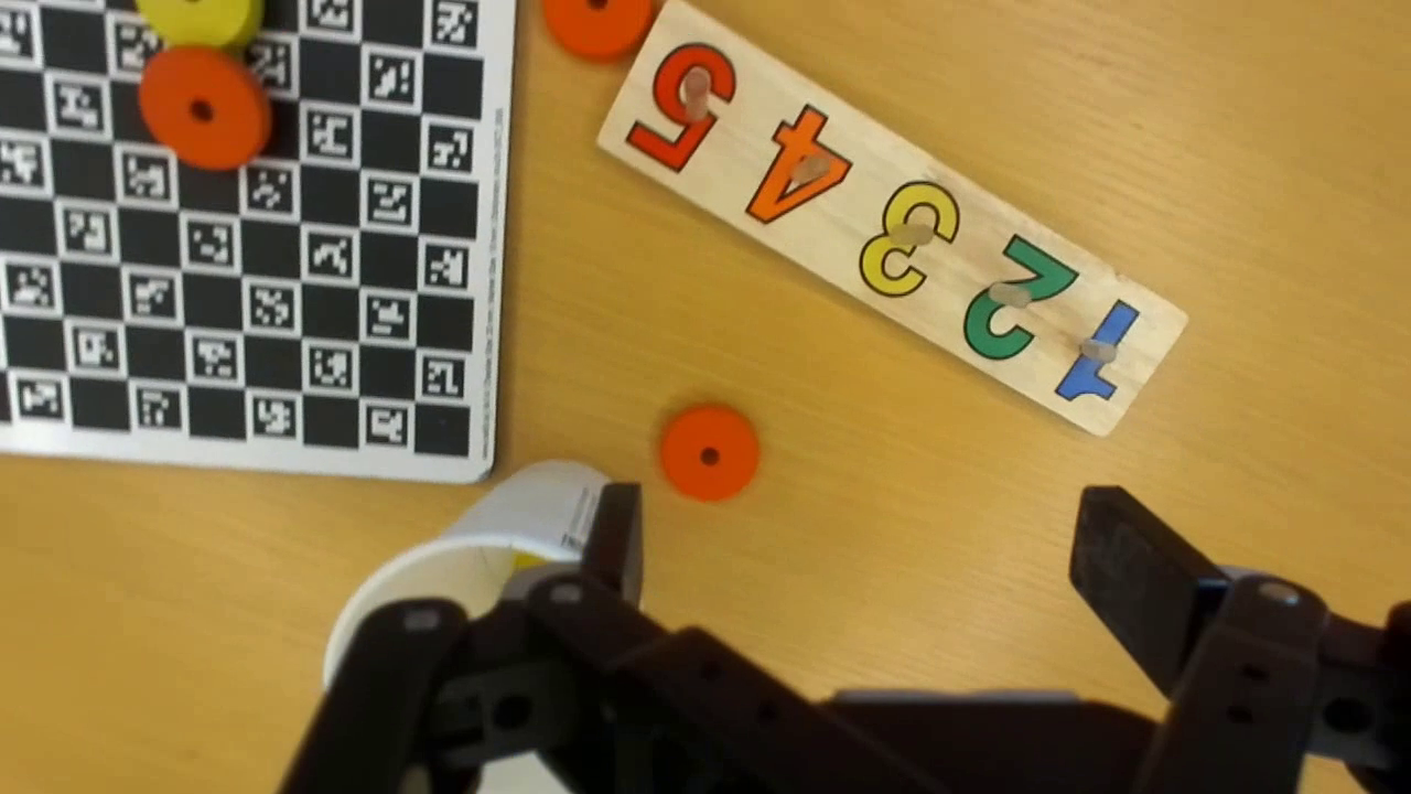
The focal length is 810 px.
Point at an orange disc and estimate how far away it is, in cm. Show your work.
Location: (711, 478)
Edges: (656, 451), (761, 451)
Span in pixels = 761 − 656 = 105 px
Physical span ≈ 3.9 cm
Depth = focal length × physical span ÷ span in pixels = 810 × 3.9 ÷ 105 = 30.1 cm
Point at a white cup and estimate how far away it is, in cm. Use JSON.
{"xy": [518, 508], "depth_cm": 23.9}
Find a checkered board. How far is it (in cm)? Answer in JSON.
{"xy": [331, 266], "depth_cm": 28.3}
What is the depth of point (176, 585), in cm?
32.4
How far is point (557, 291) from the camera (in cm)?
29.7
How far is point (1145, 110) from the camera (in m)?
0.282
